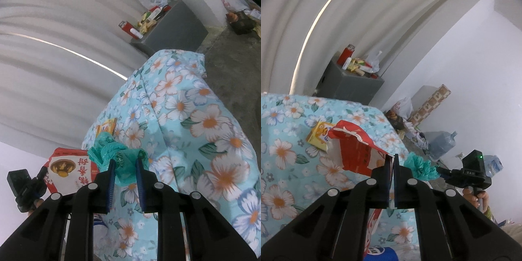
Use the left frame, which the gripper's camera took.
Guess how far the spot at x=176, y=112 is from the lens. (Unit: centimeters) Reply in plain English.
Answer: From the lens, the spot at x=176, y=112 is about 22.2cm away.
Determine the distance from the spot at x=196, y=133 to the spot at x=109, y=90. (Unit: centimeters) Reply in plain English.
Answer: In the real scene, the spot at x=196, y=133 and the spot at x=109, y=90 are separated by 103.1cm, point to point.
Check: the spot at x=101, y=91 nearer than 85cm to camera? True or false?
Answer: False.
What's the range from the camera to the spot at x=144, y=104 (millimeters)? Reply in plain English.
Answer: The spot at x=144, y=104 has a depth from the camera of 298mm.
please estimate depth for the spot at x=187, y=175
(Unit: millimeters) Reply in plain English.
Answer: The spot at x=187, y=175 lies at roughly 165mm from the camera.
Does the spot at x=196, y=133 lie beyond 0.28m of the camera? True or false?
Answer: False.
